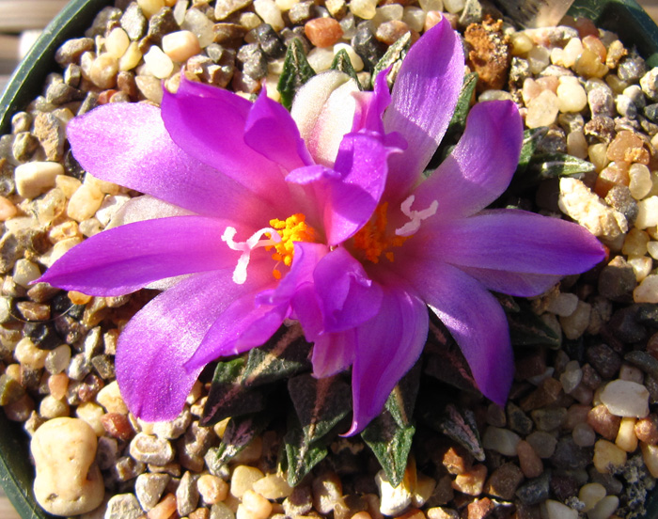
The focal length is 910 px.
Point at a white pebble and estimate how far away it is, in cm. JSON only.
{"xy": [67, 467], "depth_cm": 10.8}
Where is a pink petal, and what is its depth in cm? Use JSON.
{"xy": [153, 161], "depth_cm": 9.3}
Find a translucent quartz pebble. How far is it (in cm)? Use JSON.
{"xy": [625, 399], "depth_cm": 10.6}
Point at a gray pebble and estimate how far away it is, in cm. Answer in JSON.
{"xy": [151, 449], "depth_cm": 11.0}
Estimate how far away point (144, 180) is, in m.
0.09
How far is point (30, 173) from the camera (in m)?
0.12
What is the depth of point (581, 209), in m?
0.10
